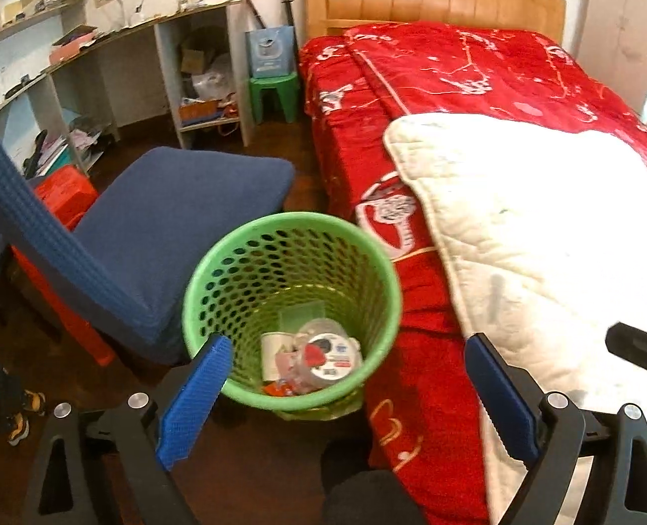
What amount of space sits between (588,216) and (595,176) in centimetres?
17.7

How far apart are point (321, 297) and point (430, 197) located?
0.284 metres

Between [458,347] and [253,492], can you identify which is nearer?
[458,347]

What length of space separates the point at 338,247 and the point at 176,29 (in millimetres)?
1506

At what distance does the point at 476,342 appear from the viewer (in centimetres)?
9.5

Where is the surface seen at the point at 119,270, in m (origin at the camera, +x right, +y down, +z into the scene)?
(-0.318, 0.015, 0.401)

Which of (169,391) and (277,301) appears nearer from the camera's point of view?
(169,391)

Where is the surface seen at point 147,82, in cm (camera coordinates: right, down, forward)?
(-116.0, -112.8, 148.5)

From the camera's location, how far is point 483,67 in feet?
3.076

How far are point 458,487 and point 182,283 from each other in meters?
0.399

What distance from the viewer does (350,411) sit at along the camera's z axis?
45.3 centimetres

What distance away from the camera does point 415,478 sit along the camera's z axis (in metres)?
0.223

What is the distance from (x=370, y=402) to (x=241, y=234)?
29.7 centimetres

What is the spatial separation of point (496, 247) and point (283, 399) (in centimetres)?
26.3

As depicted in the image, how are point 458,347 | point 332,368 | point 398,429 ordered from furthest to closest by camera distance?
point 332,368 → point 398,429 → point 458,347

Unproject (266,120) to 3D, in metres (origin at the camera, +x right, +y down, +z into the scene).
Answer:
(-0.344, -0.817, 1.628)

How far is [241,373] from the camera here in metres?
0.456

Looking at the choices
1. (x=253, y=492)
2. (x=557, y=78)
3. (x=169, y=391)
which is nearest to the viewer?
(x=169, y=391)

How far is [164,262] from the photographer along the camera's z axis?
411mm

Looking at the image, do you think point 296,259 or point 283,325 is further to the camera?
point 283,325

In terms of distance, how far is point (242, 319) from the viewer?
1.610 feet

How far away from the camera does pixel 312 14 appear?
1.221 m

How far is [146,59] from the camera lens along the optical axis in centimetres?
136.1
